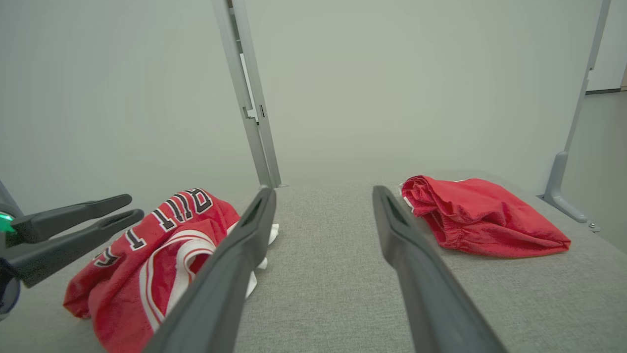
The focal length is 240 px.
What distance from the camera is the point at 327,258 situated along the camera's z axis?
0.30 metres

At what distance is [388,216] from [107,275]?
29.1 centimetres

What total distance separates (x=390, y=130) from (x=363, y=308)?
599 millimetres

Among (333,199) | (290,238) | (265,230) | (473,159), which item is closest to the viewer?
(265,230)

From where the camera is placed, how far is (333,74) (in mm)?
678

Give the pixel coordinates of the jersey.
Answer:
(147, 260)

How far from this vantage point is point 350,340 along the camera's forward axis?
0.700 ft

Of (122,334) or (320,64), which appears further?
(320,64)

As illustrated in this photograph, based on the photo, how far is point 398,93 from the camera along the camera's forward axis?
0.70m

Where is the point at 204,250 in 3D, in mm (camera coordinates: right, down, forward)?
(-100, 68, 225)

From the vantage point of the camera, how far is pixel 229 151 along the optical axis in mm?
788

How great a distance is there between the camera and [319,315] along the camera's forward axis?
0.774 feet

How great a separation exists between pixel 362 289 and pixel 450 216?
0.401 feet

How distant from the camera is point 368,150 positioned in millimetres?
768

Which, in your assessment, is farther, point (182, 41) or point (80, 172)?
point (80, 172)

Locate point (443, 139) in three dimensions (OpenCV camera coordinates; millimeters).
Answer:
(399, -114, 747)

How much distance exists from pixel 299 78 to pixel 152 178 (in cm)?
60.5

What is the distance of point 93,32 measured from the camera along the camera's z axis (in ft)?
2.13
